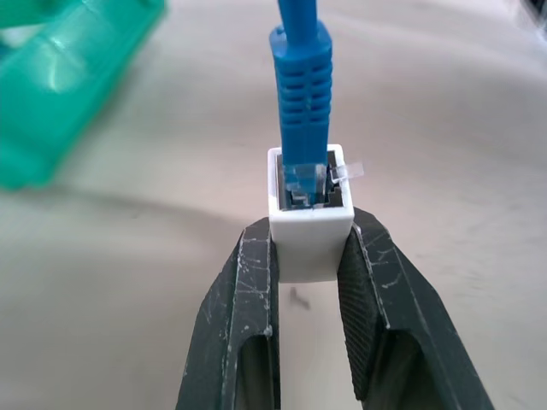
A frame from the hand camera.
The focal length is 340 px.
the white coupler depth from viewpoint ... 7.7 centimeters.
